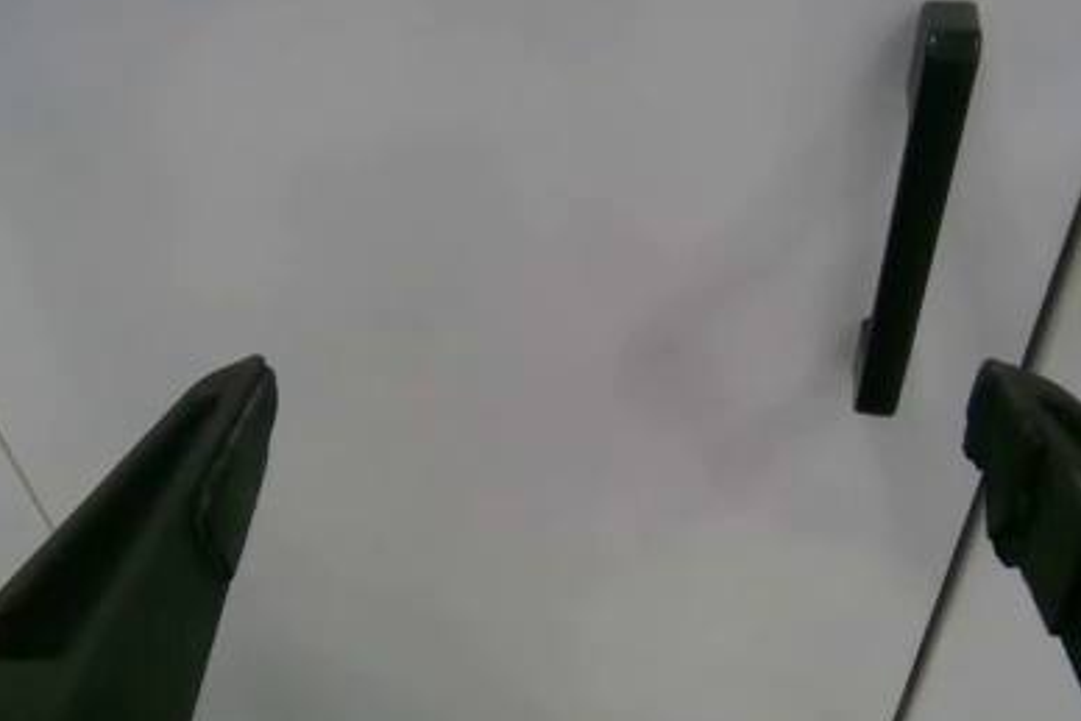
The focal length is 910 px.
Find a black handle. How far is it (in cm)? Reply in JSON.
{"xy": [948, 34], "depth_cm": 19.6}
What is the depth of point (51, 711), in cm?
6.9
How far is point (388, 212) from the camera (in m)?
0.280
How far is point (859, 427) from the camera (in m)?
0.282
